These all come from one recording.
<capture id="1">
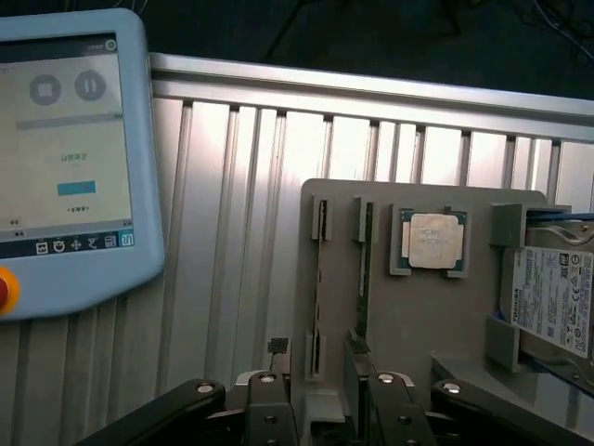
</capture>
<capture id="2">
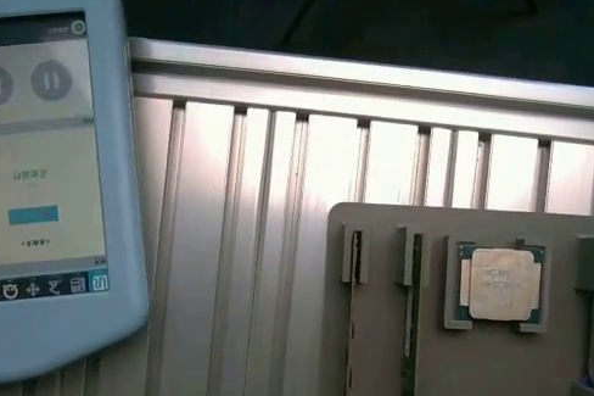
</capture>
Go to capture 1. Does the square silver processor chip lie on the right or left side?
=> Right
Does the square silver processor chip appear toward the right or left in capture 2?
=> Right
